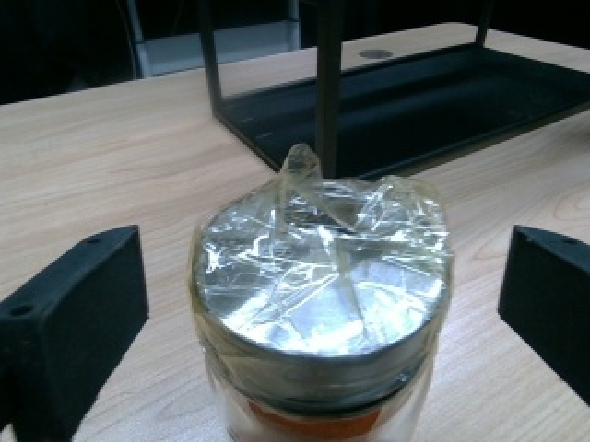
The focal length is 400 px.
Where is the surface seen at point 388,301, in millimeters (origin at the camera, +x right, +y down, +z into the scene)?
(17, 15, 75)

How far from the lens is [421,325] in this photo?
0.072 m

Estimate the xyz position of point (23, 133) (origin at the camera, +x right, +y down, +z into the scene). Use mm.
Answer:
(-277, -89, 394)

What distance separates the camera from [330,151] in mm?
243

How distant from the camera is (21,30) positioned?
1615 mm

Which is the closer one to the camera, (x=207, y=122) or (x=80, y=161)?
(x=80, y=161)

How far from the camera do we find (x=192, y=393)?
176mm

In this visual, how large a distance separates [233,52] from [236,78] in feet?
4.989

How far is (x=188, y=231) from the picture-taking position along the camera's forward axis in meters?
0.266

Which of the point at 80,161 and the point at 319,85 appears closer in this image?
the point at 319,85

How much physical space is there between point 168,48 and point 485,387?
6.267 ft

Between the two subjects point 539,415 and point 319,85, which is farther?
point 319,85

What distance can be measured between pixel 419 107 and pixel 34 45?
6.196ft

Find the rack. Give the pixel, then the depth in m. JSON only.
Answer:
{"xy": [445, 102], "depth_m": 0.393}

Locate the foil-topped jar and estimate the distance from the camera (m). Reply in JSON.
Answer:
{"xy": [319, 295], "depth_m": 0.076}

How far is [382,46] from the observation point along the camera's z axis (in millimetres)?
588

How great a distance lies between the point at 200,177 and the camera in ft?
1.055

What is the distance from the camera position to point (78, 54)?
173.1 centimetres

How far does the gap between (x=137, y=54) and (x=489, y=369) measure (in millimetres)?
1932
